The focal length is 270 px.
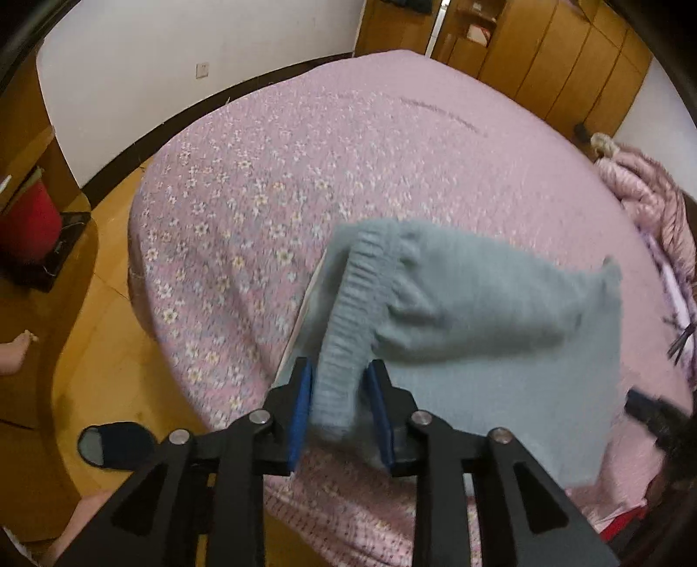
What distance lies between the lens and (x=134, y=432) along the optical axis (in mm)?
432

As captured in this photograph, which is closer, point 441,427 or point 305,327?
point 441,427

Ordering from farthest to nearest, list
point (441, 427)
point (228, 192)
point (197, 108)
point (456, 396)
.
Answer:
point (197, 108), point (228, 192), point (456, 396), point (441, 427)

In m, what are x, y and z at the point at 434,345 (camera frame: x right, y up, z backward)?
(0.048, -0.022, -0.130)

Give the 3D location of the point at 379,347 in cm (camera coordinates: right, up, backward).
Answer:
(1.9, -2.2, -12.6)

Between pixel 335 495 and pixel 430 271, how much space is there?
12.9 cm

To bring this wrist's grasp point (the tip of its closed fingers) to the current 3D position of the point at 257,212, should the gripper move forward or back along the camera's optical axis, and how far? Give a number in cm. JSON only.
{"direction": "forward", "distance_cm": 4.8}

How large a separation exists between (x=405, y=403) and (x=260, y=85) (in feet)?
5.957

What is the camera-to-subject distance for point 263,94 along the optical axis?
280mm

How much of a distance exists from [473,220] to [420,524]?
0.242 meters

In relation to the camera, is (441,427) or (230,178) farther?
(230,178)

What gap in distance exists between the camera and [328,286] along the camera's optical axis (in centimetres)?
14.7

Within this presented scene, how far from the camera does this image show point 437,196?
22.6 centimetres

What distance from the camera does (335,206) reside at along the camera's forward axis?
19.5 centimetres

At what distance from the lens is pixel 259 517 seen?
4.6cm

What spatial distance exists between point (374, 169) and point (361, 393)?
200 mm

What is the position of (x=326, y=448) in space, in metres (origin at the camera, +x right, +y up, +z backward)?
(-0.007, -0.074, -0.121)

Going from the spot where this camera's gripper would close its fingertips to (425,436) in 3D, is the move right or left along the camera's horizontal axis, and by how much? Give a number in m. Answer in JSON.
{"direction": "right", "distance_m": 0.025}

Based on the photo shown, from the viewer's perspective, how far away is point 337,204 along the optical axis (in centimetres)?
19.6

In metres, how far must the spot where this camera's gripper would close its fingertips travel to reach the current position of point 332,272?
0.055

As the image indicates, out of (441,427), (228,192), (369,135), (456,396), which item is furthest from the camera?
(369,135)

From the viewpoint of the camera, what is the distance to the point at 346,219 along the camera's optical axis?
19.1 cm

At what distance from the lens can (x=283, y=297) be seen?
0.513ft

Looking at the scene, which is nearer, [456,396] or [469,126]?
[456,396]

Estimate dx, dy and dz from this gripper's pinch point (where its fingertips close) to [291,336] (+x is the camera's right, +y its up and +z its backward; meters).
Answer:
(-0.027, 0.016, -0.016)

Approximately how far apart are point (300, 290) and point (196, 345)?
74 millimetres

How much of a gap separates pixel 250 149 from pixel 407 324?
21.1 cm
